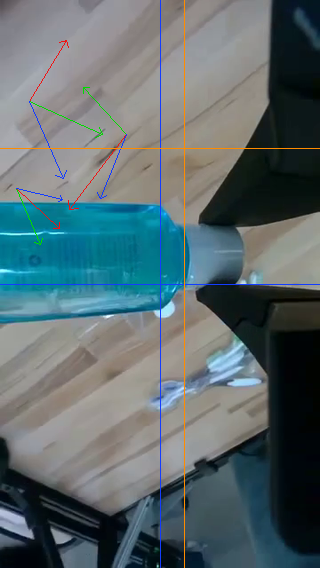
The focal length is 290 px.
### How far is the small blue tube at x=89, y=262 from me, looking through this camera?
~83 mm.

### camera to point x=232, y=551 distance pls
~2646 mm.

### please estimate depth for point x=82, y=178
~318 mm.

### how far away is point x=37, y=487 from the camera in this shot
~547 mm.

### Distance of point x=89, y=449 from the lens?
~531 mm.

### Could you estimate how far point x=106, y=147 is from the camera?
~306 mm.

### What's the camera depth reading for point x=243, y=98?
~302 mm.

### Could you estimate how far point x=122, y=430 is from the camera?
~519 mm.

